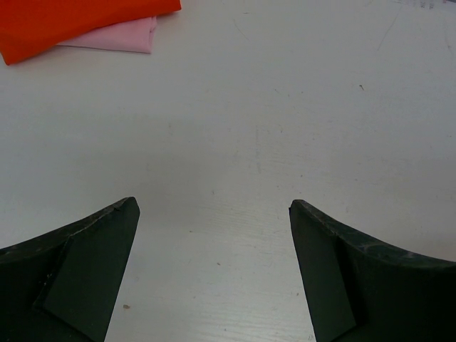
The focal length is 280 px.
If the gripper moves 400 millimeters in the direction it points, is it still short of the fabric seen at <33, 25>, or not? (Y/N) N
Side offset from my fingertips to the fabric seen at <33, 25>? left by 219 millimeters
